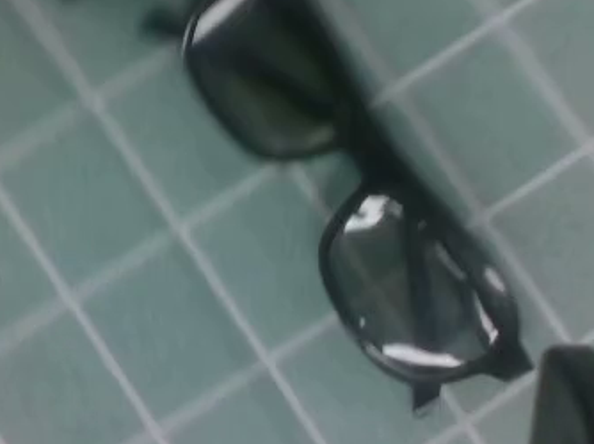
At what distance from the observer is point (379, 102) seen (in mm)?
331

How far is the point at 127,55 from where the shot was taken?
32.2 centimetres

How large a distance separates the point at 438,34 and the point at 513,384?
10.9cm

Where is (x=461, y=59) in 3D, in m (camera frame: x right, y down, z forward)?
(0.050, -0.050, 0.336)

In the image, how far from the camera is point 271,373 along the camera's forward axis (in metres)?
0.316

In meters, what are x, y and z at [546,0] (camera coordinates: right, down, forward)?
(0.077, -0.069, 0.342)

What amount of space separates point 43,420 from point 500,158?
0.158m

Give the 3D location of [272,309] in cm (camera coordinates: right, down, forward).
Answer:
(-0.7, 2.6, 31.9)

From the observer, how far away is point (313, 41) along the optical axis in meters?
0.329

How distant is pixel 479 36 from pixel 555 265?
7.4 cm

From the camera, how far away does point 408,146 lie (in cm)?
33.1

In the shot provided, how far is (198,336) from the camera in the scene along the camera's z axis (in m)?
0.315

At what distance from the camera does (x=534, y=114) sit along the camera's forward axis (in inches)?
13.27

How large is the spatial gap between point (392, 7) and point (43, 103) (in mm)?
111

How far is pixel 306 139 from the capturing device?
0.325 metres

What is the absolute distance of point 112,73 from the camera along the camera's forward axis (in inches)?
12.61

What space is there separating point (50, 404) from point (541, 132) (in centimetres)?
16.9

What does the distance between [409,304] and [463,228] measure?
29 mm
